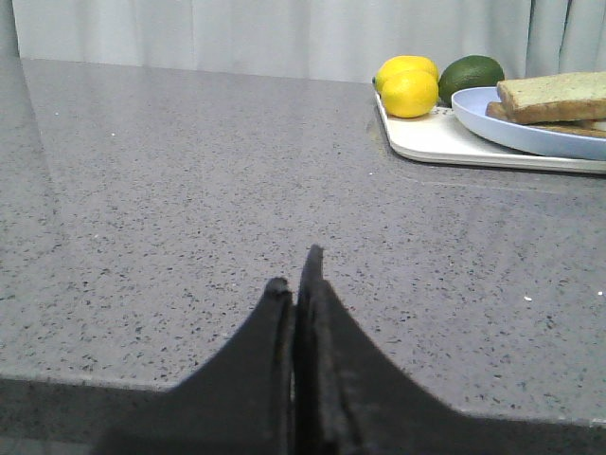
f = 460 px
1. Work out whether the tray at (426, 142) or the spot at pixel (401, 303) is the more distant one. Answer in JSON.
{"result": "tray at (426, 142)"}
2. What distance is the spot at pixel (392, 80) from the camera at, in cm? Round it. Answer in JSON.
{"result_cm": 55}
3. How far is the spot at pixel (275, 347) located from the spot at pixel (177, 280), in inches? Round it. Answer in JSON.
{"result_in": 7}
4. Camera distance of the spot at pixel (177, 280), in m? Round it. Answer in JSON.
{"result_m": 0.25}
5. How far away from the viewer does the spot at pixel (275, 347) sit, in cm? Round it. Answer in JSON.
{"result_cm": 8}
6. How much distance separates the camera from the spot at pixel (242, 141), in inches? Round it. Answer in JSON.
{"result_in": 18}
